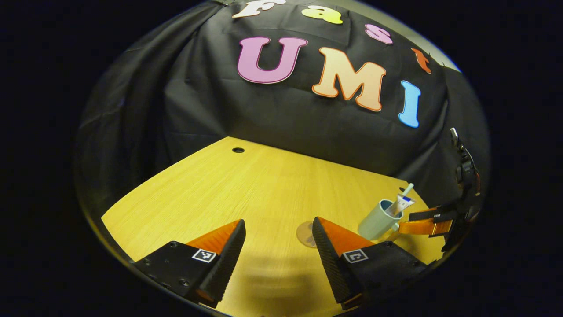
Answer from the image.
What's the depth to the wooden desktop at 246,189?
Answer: The photo places the wooden desktop at 246,189 at a depth of 33.9 cm.
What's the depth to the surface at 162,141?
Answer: The photo places the surface at 162,141 at a depth of 58.2 cm.
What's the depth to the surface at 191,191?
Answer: The photo places the surface at 191,191 at a depth of 27.5 cm.
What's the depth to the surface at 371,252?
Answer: The photo places the surface at 371,252 at a depth of 5.8 cm.
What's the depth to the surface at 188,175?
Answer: The photo places the surface at 188,175 at a depth of 32.7 cm.
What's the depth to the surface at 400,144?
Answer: The photo places the surface at 400,144 at a depth of 56.7 cm.
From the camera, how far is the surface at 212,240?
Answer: The distance between the camera and the surface at 212,240 comes out to 8.5 cm.
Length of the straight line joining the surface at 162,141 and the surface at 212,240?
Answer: A straight line from the surface at 162,141 to the surface at 212,240 would be 82.5 cm long.
